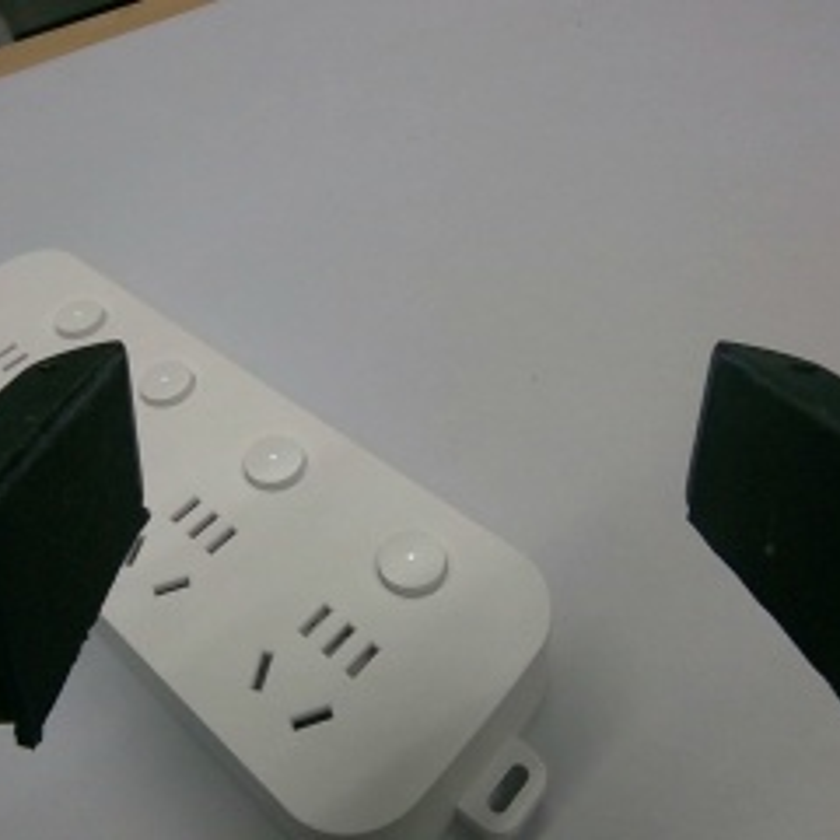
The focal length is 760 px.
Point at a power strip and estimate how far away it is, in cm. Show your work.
Pixel: (323, 610)
Opposite edges: (126, 653), (352, 443)
Apparent span = √((352 - 126)² + (653 - 443)²) = 309 px
Physical span ≈ 6.9 cm
Depth = focal length × physical span / apparent span = 760 × 6.9 / 309 = 17.0 cm
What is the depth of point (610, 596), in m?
0.18
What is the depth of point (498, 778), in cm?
15.3
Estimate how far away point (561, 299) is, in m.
0.26
